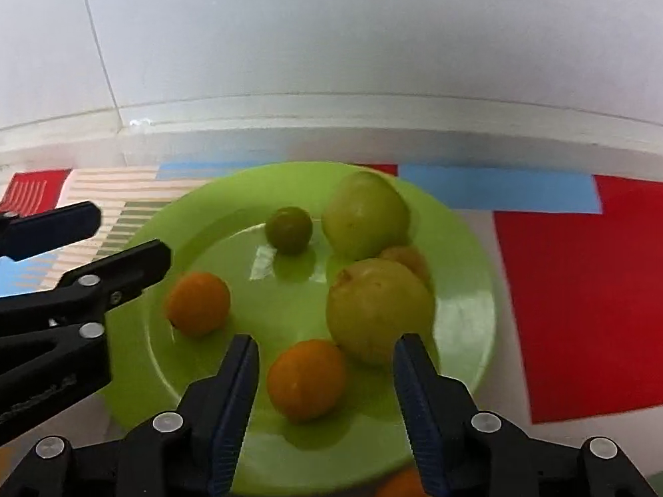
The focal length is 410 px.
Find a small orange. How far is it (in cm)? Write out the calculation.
Pixel: (306, 378)
Edge pixels: (269, 396), (345, 364)
Size in the image = √((345 - 269)² + (396 - 364)²) = 82 px
Real size ≈ 3.4 cm
Depth = focal length × real size / size in the image = 410 × 3.4 / 82 = 17.0 cm
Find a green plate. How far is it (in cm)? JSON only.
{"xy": [214, 228], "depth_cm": 25.9}
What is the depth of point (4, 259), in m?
0.262
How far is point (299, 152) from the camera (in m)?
0.302
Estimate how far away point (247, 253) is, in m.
0.248
